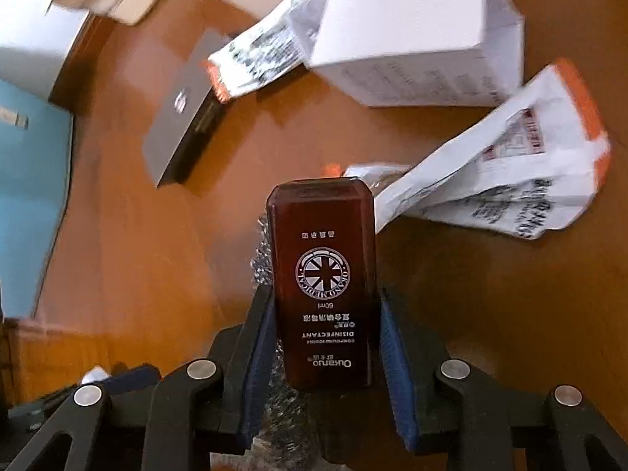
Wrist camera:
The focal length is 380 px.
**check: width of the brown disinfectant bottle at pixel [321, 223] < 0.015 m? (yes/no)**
No.

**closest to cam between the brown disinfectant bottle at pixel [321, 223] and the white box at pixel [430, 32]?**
The brown disinfectant bottle.

